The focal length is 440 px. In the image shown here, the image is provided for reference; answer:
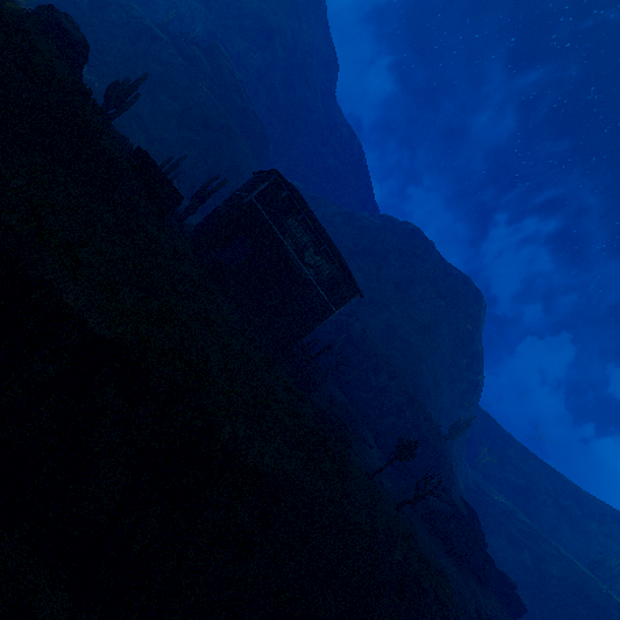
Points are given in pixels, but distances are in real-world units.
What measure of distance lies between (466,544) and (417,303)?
36599 mm

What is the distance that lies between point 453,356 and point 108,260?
192 ft

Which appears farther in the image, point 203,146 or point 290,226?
point 203,146

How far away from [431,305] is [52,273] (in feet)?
189

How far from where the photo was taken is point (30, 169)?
15.2 meters

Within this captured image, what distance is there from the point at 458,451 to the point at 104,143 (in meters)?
64.7

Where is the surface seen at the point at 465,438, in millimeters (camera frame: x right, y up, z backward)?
(24980, -21101, -72354)

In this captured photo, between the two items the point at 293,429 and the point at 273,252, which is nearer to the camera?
the point at 293,429

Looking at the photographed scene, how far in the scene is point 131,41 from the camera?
54980mm

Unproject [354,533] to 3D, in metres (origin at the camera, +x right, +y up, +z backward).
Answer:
(1.90, -9.54, -17.97)

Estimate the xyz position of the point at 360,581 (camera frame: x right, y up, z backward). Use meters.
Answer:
(2.01, -10.84, -16.67)

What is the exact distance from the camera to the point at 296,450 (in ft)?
59.2

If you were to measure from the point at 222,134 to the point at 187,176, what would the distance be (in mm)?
8780

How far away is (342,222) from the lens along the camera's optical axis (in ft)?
242

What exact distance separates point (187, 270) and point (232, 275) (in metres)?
6.15

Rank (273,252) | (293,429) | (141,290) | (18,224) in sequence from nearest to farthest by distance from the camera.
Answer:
(18,224)
(141,290)
(293,429)
(273,252)

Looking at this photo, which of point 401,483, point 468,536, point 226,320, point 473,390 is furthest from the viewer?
point 473,390

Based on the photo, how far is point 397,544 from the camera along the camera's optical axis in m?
20.2

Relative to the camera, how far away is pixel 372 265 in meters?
65.6

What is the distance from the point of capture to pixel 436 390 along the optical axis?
60128mm

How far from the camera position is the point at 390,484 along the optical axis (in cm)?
3458

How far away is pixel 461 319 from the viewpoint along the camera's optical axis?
71.4 meters

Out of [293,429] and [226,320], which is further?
[226,320]
